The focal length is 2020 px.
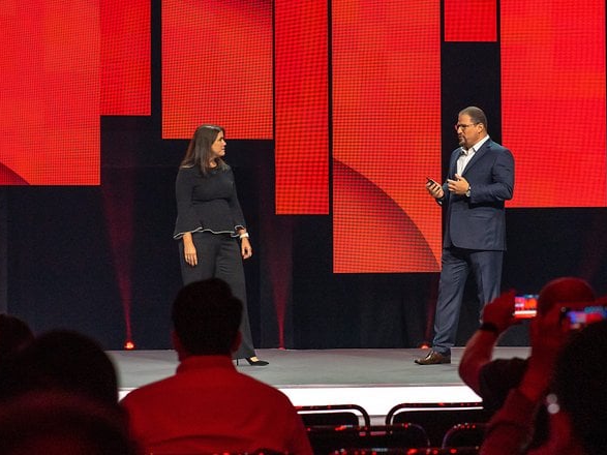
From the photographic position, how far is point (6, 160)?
14022 mm

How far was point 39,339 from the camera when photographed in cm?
344

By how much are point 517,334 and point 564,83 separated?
1.98m

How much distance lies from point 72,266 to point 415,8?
3.03 metres

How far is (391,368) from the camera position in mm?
12465

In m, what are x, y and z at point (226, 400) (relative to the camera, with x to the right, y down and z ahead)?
(-0.16, 0.37, 4.28)

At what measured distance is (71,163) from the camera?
13.9 metres

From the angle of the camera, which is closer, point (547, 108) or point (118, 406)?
point (118, 406)

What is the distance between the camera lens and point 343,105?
1410 cm

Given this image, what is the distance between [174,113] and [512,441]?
1049cm

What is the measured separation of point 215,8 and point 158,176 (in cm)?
125

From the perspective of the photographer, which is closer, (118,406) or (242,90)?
(118,406)

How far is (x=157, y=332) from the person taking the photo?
569 inches

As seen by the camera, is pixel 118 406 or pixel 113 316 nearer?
pixel 118 406

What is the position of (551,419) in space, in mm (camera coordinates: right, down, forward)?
(297, 230, 2412)

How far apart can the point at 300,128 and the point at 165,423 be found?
993 centimetres

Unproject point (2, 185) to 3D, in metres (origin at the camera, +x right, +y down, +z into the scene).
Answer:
(-2.11, -0.29, 14.16)

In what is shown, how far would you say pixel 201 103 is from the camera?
1392cm

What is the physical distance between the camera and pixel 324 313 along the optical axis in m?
14.4

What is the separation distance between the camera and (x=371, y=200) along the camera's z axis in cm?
1411

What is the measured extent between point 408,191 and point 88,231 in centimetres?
229
